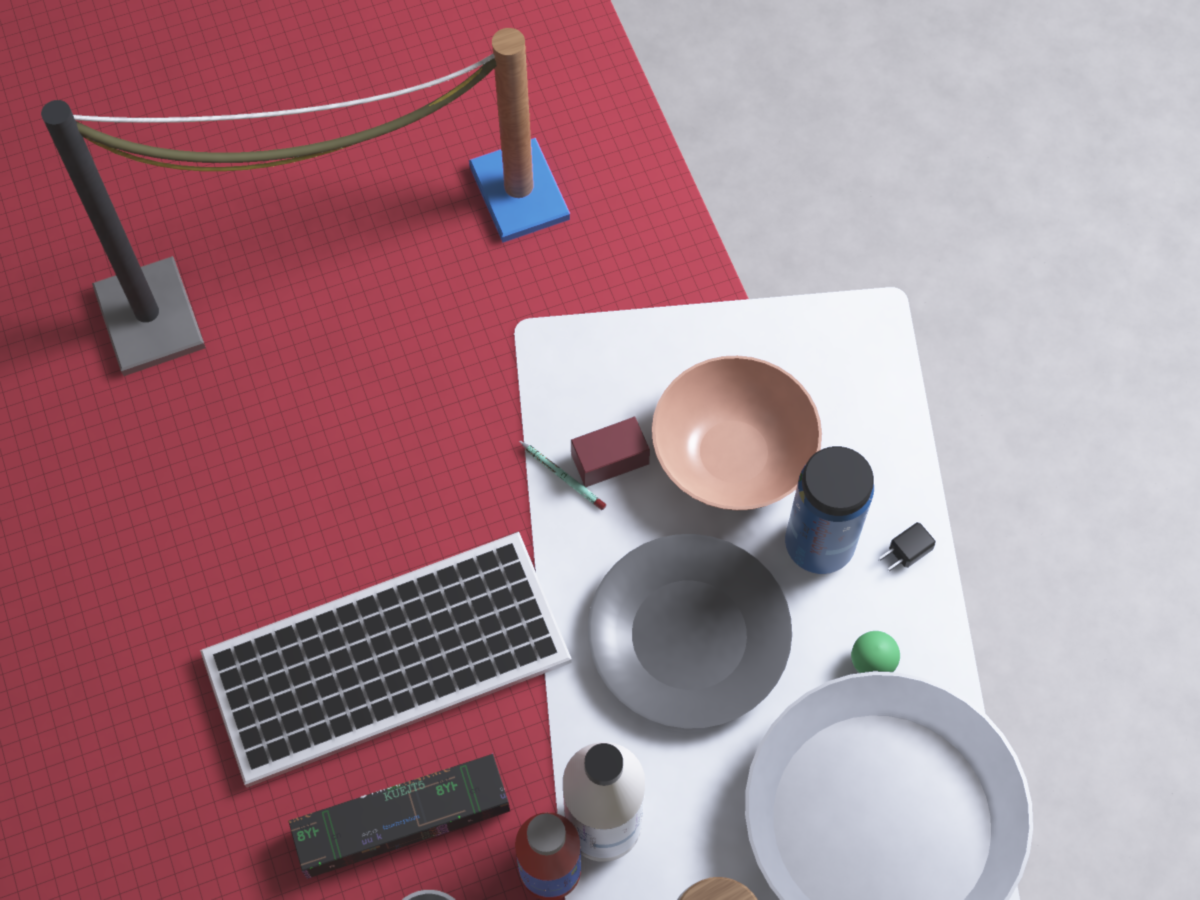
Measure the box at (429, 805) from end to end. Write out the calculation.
Physical span ≈ 17.9 cm
Opposite edges: (296, 850), (501, 782)
Span in pixels = √((501 - 296)² + (850 - 782)²) = 216 px
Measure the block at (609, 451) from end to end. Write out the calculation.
Physical span ≈ 6.8 cm
Opposite edges: (575, 464), (645, 439)
Span in pixels = √((645 - 575)² + (464 - 439)²) = 74 px
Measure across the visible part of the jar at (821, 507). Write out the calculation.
Physical span ≈ 6.3 cm
Opposite edges: (794, 498), (864, 521)
Span in pixels = √((864 - 794)² + (521 - 498)²) = 74 px
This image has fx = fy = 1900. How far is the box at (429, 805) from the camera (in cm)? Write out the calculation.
Depth = focal length · physical span / span in pixels = 1900 · 17.9 / 216 = 157.5 cm
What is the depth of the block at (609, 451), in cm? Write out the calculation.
Depth = focal length · physical span / span in pixels = 1900 · 6.8 / 74 = 174.6 cm
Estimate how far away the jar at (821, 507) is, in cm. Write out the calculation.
Depth = focal length · physical span / span in pixels = 1900 · 6.3 / 74 = 161.8 cm
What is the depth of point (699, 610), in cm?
170.3
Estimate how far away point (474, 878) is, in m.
1.611
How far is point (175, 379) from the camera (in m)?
1.805
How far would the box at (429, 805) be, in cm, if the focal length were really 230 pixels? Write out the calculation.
Depth = focal length · physical span / span in pixels = 230 · 17.9 / 216 = 19.1 cm
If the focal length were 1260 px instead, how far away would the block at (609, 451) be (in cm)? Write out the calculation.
Depth = focal length · physical span / span in pixels = 1260 · 6.8 / 74 = 115.8 cm
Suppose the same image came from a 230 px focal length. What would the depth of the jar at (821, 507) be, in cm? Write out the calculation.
Depth = focal length · physical span / span in pixels = 230 · 6.3 / 74 = 19.6 cm
